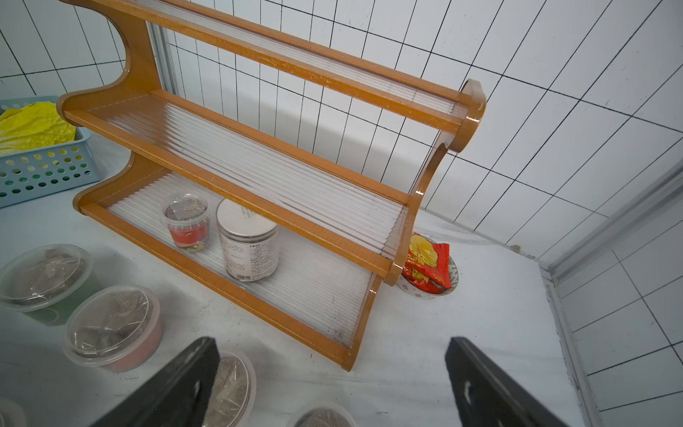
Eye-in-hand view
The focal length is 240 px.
> Need the farther of pixel <597, 346> and pixel <482, 220> from the camera.
pixel <482, 220>
> Need the farther of pixel <139, 112> and pixel <245, 72> from the camera.
pixel <245, 72>
> Need the farther of pixel <517, 264> and pixel <511, 16> from the camera.
pixel <517, 264>
> Find the depth of pixel <566, 113>. Answer in cm.
42.2
> I need the actual distance from pixel <511, 16> to pixel <482, 220>, not the on-screen one. Answer in cm.
37.7
> What distance is there between pixel <245, 72> and pixel <139, 112>? Answer in cm.
36.0
